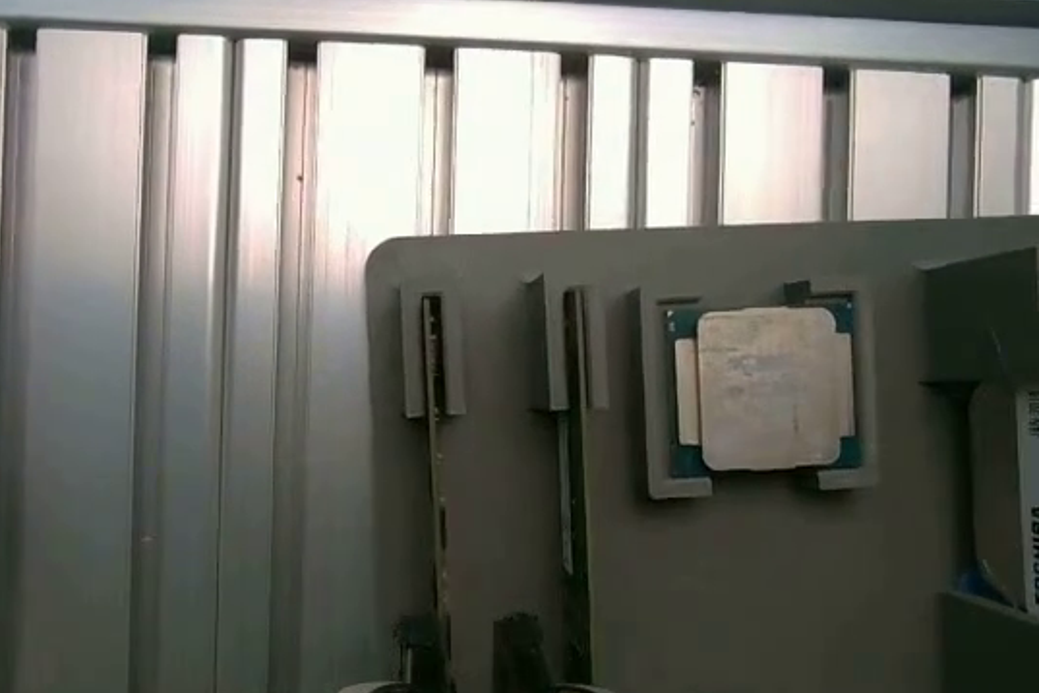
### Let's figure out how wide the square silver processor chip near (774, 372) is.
The square silver processor chip near (774, 372) is approximately 0.043 m in width.

